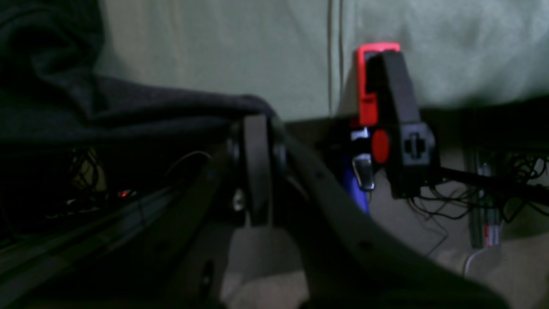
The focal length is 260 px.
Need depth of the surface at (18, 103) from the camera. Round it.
About 16 cm.
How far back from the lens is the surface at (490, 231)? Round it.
That's 96 cm.
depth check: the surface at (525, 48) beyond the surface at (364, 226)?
Yes
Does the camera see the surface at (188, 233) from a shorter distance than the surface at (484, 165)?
Yes
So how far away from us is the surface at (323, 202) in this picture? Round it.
7 cm or so.
